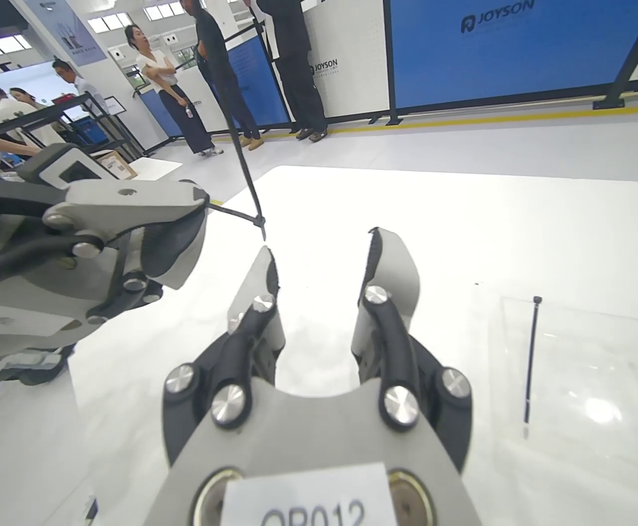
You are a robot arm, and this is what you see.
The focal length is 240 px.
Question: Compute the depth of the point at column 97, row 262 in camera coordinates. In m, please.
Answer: That's 0.114 m.

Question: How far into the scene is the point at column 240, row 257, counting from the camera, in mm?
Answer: 395 mm.

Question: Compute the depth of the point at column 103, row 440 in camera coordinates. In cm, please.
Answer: Its depth is about 23.2 cm.

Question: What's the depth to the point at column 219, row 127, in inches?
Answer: Maybe 142.2 in.

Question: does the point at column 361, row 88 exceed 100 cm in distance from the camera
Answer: yes

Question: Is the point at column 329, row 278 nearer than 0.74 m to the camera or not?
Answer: yes

